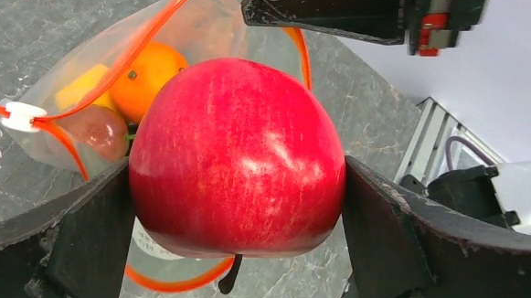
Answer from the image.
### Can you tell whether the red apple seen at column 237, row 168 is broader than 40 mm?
yes

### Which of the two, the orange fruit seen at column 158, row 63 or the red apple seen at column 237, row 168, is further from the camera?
orange fruit

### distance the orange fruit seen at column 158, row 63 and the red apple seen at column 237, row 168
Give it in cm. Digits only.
22

